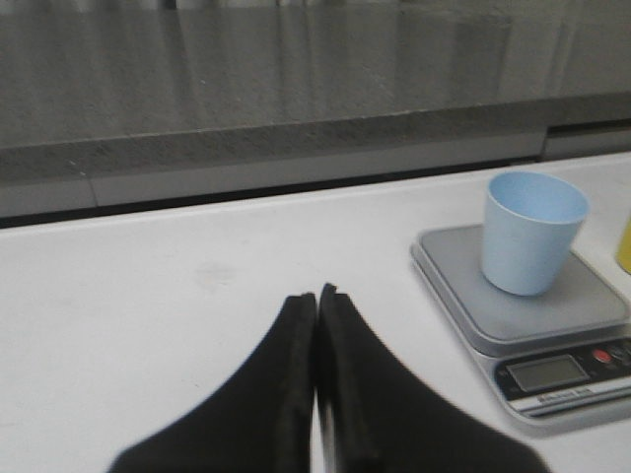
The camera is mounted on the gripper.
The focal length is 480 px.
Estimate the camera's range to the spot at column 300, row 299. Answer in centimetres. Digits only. 11.0
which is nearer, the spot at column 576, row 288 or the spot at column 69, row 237 spot at column 576, row 288
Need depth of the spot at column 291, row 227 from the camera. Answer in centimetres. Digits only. 53.7
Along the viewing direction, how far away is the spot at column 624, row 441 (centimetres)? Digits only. 33.5
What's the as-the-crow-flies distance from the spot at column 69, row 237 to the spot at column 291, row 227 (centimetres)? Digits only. 23.3
